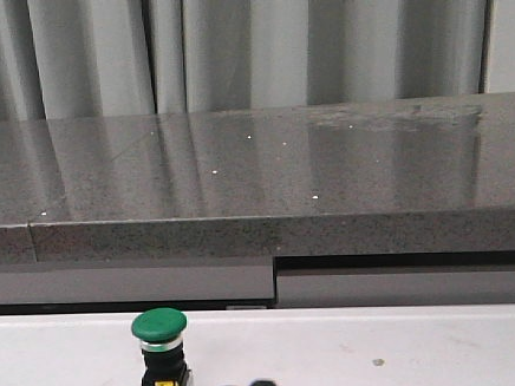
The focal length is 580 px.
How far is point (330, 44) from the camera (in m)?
1.077
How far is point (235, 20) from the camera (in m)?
1.080
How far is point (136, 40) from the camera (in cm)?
110.1
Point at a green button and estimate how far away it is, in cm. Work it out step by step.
Pixel: (158, 325)
Endpoints: (132, 324), (186, 324)
Span in pixels = 186 - 132 = 54 px
True span ~ 3.6 cm
Distance from the camera = focal length * true span / span in pixels = 580 * 3.6 / 54 = 38.7 cm
